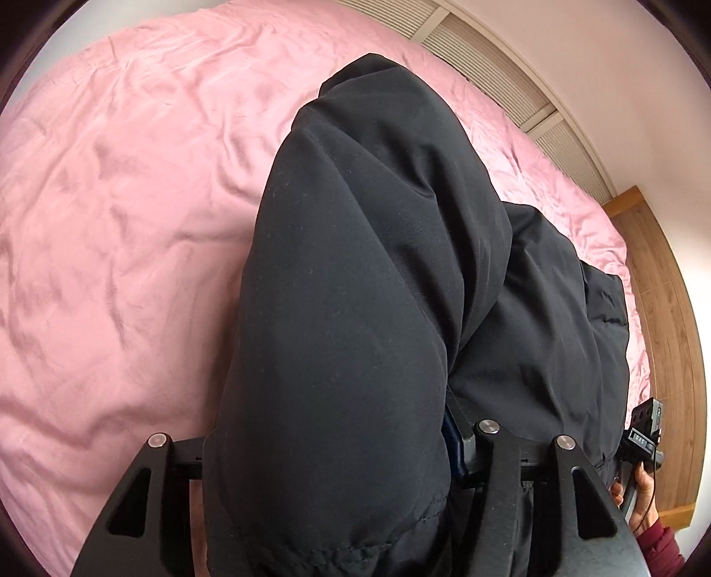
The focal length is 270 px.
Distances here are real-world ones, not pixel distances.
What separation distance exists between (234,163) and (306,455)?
0.23 metres

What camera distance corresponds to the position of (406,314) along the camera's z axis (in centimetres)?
7.1

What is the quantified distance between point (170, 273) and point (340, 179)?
14.6 centimetres

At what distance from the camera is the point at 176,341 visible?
143 millimetres

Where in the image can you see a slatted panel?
(511, 75)

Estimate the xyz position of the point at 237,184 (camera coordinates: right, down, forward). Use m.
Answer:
(-0.102, -0.099, 0.194)

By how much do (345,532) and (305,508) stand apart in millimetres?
12

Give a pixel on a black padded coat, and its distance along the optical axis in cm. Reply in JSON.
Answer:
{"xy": [356, 266], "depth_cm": 6.7}

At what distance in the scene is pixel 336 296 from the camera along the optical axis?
0.211 feet

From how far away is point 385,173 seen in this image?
7.8 cm

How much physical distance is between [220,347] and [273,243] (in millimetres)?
119

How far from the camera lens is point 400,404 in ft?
0.20

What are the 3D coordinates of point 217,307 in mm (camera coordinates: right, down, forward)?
(-95, 2, 163)

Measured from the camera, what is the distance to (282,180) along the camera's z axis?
0.07 metres

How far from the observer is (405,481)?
2.24 inches

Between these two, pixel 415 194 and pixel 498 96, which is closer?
pixel 415 194

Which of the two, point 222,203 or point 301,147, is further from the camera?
point 222,203

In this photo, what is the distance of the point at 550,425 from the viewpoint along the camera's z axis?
3.90 inches

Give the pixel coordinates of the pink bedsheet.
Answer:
[133, 199]

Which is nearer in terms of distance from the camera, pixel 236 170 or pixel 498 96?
pixel 236 170
